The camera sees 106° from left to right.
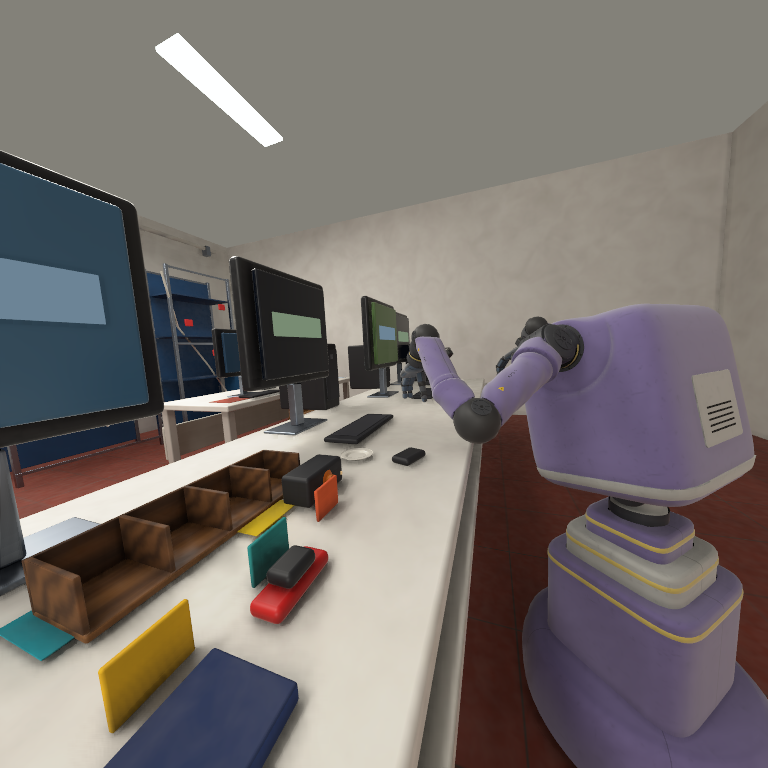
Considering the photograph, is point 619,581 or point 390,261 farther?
point 390,261

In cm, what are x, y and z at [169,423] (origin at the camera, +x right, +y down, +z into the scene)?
(-185.7, 34.2, 250.0)

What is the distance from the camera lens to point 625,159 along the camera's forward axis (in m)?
3.69

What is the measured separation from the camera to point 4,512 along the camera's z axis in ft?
1.65

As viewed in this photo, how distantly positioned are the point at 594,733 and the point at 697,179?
542.3 centimetres

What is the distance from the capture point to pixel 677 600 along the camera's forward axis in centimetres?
66.2

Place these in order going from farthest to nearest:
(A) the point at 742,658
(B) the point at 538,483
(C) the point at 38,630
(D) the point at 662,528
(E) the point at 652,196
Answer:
(E) the point at 652,196 > (B) the point at 538,483 > (A) the point at 742,658 > (D) the point at 662,528 > (C) the point at 38,630

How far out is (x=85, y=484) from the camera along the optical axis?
2690 millimetres

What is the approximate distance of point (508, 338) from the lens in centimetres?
441.4

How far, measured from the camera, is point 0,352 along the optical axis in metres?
0.48

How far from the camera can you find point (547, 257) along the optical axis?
13.482ft

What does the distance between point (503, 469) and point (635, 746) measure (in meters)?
1.97

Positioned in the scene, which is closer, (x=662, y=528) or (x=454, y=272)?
(x=662, y=528)

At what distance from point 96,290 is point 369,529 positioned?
740mm

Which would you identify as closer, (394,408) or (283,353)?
(283,353)

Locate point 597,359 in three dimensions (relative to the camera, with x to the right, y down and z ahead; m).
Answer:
(0.502, -0.058, 0.679)

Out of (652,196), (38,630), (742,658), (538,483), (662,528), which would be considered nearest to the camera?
(38,630)

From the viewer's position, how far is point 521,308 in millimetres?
4303

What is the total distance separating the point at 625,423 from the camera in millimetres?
630

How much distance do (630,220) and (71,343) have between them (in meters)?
5.36

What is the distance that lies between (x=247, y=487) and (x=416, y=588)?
0.47 m

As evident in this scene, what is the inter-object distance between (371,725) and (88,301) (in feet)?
2.69

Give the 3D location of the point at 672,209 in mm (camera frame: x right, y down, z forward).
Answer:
(3588, -2170, 3592)
